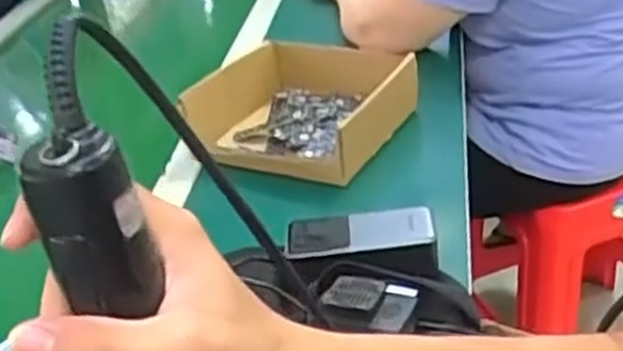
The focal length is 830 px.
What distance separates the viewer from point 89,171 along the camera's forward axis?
0.304 metres

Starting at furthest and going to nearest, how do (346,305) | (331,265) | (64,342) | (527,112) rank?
(527,112) > (331,265) > (346,305) > (64,342)

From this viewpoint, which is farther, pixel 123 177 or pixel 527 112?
pixel 527 112

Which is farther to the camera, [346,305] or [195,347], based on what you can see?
[346,305]

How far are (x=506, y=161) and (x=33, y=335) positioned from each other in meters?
1.098

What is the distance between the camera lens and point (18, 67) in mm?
1853

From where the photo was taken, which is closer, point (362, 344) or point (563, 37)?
point (362, 344)

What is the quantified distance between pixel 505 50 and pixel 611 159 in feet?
0.803

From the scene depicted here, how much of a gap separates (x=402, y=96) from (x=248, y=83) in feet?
0.710

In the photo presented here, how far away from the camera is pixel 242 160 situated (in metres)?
0.969

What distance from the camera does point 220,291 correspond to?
34.5cm

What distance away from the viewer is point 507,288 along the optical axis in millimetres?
1923

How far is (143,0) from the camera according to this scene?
8.525 feet

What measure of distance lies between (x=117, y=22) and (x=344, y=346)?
2314 millimetres

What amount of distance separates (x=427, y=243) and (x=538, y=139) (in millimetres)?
639

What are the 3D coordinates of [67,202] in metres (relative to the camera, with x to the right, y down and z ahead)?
(-0.085, 0.010, 0.301)

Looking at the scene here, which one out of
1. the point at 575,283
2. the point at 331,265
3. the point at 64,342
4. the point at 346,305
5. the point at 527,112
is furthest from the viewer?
the point at 575,283

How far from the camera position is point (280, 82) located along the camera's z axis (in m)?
1.162

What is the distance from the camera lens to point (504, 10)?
3.941 feet

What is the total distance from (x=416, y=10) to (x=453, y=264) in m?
0.472

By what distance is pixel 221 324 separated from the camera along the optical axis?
33.4cm

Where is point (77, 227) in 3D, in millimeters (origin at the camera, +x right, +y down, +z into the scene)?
(-83, 19, 303)

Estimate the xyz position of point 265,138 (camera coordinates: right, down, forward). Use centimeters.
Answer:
(-5.5, -4.4, 103.2)
